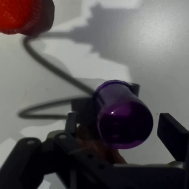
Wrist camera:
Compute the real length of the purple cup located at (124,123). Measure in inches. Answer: about 2.8in
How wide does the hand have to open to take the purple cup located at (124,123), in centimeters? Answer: about 4.3cm
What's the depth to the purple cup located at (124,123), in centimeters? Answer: about 15.5cm
